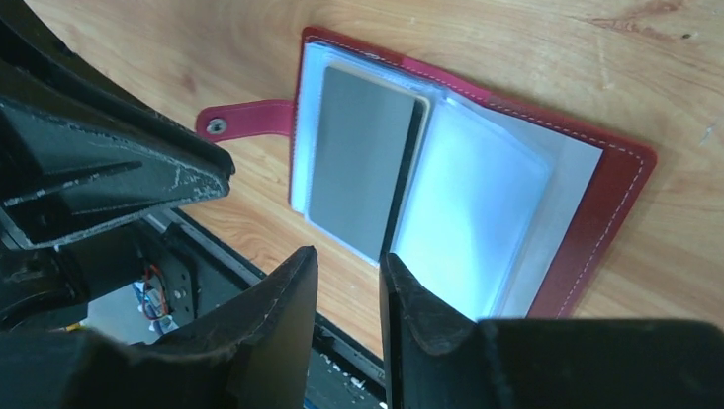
Input: Going by depth from the camera, is the spot at (50, 274) the nearer one relative to the spot at (22, 107)?
Output: No
Input: Roughly how far is the spot at (22, 107) from the spot at (50, 274) in the actual scene?
Output: Approximately 26.4 centimeters
Input: From the spot at (420, 0), how far is the spot at (653, 145)?
Output: Approximately 9.9 centimeters
Input: Relative to the camera, is the spot at (262, 262) farther off than the spot at (420, 0)?
Output: Yes
Input: the spot at (555, 391) further from lens than the spot at (653, 145)
Output: No
Input: What distance is the spot at (184, 343) from the camera at?
Output: Approximately 6.6 centimeters
Input: I'm wondering how far the spot at (184, 343) is from the spot at (262, 262).
Output: Approximately 24.3 centimeters
